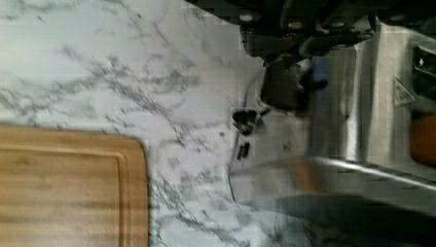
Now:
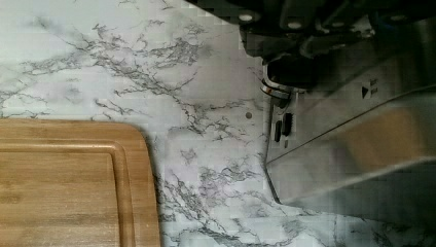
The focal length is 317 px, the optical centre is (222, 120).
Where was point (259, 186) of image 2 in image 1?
[223, 188]
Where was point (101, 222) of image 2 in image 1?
[107, 208]
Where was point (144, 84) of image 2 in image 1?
[144, 106]
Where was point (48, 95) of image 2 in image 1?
[71, 110]
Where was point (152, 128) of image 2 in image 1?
[148, 140]
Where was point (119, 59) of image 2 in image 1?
[126, 84]
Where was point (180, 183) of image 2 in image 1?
[165, 182]
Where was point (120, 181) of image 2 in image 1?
[122, 180]
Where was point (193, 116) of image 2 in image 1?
[180, 133]
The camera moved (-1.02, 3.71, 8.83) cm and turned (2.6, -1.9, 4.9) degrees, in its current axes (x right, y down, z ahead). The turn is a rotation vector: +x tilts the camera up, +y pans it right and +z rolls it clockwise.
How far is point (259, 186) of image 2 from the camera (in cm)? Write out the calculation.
Match in image 1: (223, 188)
Lens distortion: small
Corrected for the turn = (223, 188) rotated by (-2.6, 1.9, -4.9) degrees = (240, 202)
Shift in x = 240 - 259 = -19 px
Pixels from centre = 240 - 222 = 18 px
Depth = (focal length * move right - pixels from centre * move ahead) / shift = (317 * (-1.02) - 18 * 8.83) / (-19) = (-323.34 - 158.94) / (-19) = -482.28 / (-19) = 25.4 cm
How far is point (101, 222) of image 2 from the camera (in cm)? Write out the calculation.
Match in image 1: (107, 208)
Lens distortion: small
Corrected for the turn = (107, 208) rotated by (-2.6, 1.9, -4.9) degrees = (126, 232)
Shift in x = 126 - 101 = 25 px
Pixels from centre = 126 - 222 = -96 px
Depth = (focal length * move right - pixels from centre * move ahead) / shift = (317 * (-1.02) - (-96) * 8.83) / 25 = (-323.34 - (-847.68)) / 25 = 524.34 / 25 = 21.0 cm
